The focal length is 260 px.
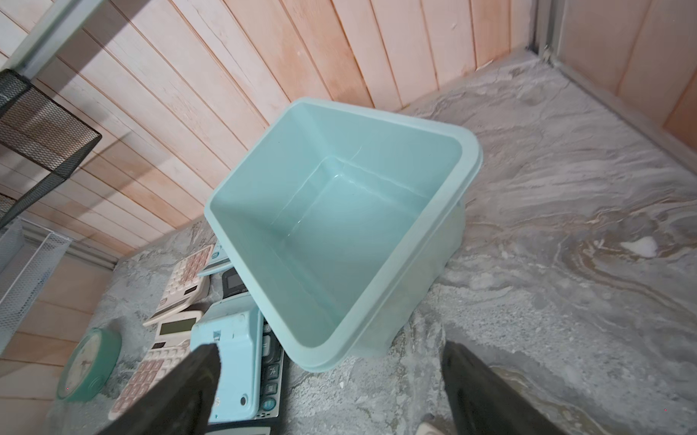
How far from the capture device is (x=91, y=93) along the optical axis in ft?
1.41

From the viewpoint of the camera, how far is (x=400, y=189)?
358mm

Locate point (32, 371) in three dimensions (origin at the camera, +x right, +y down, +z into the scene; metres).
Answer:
(-0.759, 0.347, 0.570)

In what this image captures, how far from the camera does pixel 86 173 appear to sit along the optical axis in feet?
1.81

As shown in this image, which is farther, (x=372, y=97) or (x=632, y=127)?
(x=372, y=97)

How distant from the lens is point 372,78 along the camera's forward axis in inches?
17.98

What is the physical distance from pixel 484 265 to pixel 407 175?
0.13m

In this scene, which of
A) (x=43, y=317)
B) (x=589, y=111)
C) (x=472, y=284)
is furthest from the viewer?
(x=43, y=317)

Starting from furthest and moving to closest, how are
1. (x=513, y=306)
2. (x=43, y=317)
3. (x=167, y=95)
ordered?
(x=43, y=317), (x=167, y=95), (x=513, y=306)

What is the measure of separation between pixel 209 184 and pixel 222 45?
0.31 m

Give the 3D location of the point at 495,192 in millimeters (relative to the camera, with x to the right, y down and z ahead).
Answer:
(183, -30, 332)

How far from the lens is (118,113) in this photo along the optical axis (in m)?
0.46

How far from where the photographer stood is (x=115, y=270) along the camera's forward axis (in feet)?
2.35

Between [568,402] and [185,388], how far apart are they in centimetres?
28.4

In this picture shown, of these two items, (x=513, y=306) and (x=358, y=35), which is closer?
(x=513, y=306)

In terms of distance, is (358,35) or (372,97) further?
(372,97)

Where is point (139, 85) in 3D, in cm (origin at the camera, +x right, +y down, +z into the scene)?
(-37.6, -22.2, 43.0)

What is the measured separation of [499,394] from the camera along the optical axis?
70 millimetres

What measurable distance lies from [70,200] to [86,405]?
447 mm

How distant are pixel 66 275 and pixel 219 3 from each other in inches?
32.05

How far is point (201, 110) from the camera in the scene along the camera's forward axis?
1.553ft

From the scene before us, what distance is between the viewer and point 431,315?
294mm

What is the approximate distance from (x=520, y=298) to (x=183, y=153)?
24.98 inches
